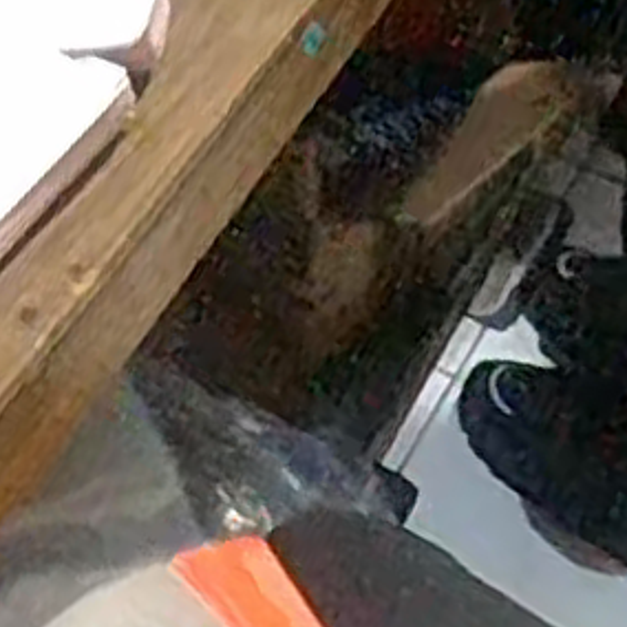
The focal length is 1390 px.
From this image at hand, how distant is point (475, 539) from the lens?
1259mm

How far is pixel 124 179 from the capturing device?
482 mm

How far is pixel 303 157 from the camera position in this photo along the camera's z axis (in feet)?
3.182

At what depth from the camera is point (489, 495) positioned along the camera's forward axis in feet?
4.143

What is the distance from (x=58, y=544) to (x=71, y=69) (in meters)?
0.427

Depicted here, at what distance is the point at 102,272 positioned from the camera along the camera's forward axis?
45.4 centimetres

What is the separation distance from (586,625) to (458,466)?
164 millimetres

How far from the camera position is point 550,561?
1252mm

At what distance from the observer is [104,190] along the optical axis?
0.473 meters

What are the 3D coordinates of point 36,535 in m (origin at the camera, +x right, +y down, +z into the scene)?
(-0.161, 0.129, 0.817)

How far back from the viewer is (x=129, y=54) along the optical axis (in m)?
0.459

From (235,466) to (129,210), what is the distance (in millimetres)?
442

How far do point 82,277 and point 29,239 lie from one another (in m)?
0.021

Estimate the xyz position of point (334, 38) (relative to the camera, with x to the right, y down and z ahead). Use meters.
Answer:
(0.009, -0.108, 0.546)

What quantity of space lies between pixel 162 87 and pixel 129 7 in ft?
0.158

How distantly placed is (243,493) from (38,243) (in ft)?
1.543

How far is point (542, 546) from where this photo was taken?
1.256m

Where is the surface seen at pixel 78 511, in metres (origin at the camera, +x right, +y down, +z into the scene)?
(-0.139, 0.116, 0.831)
